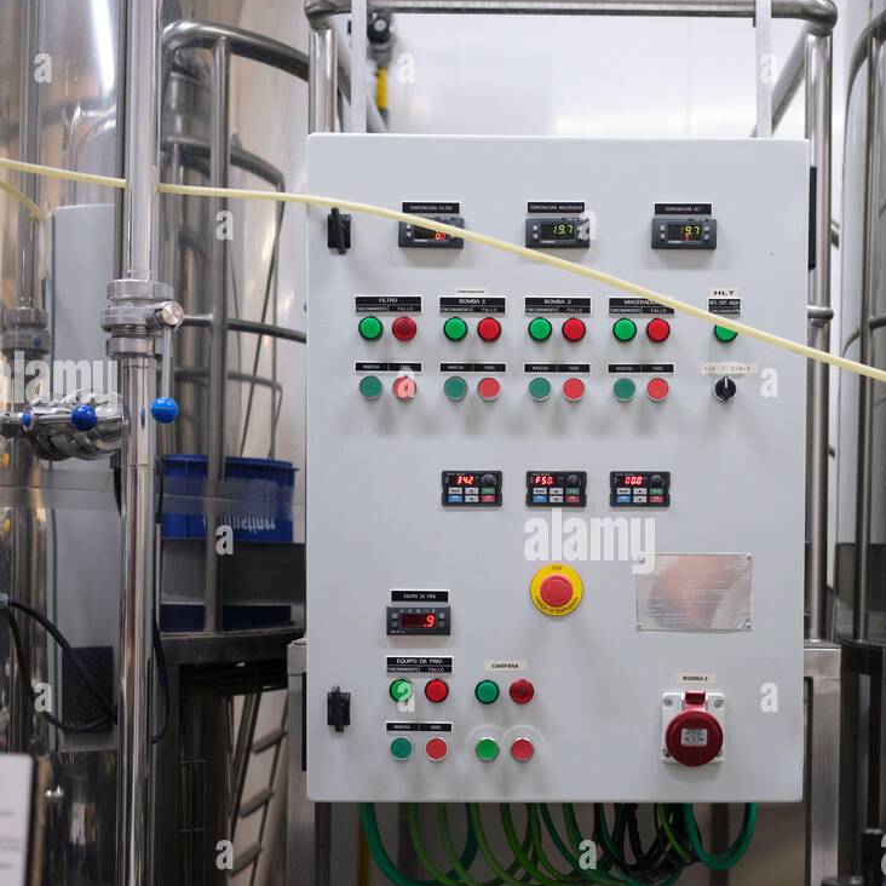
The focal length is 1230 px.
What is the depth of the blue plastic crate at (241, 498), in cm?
214.1
